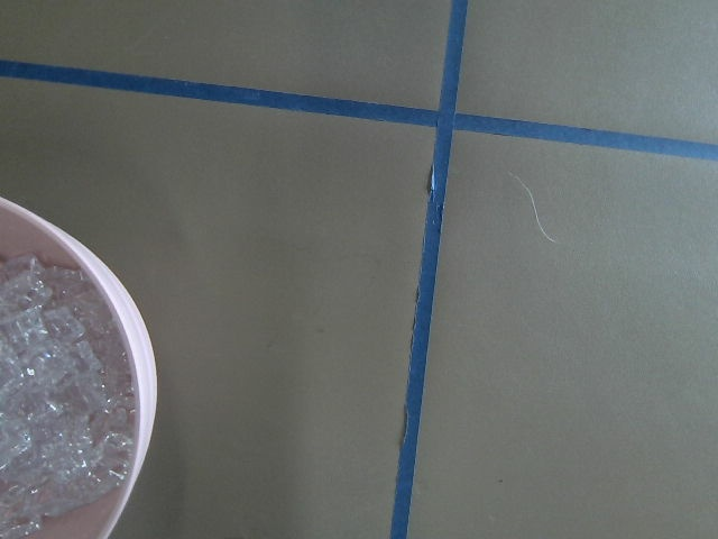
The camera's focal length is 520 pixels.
[request] Distance of point x=457, y=426 from camera < 100mm?
[reply] No
[request] How far back from the lens is the pink bowl @ x=128, y=337? Measure in mm. Just the number.
[reply] 227
[request] Depth estimate for point x=692, y=206, please. Measure in mm. Just the number.
[reply] 326
[request] How far does point x=573, y=301 sit from the pink bowl @ x=128, y=337? Measure in mm. Just the number.
[reply] 255
[request] Can you tell how far point x=121, y=69 is from the camera? Measure in mm. Just the number.
[reply] 317
[request] distance camera point x=573, y=301
Measure in mm. Just the number.
[reply] 325
[request] Point x=457, y=426 from point x=111, y=75, distance? Measure in mm. Just the number.
[reply] 303
[request] Compute the norm of the vector from point x=404, y=500 to point x=121, y=69. Measure in mm. Just the number.
[reply] 318
